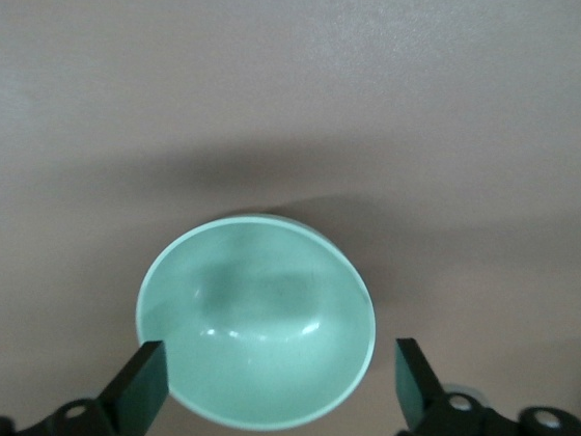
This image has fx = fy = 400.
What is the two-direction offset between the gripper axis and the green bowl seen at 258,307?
Left 2.2 centimeters; down 2.7 centimeters
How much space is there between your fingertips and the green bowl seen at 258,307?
Approx. 11.5 centimeters
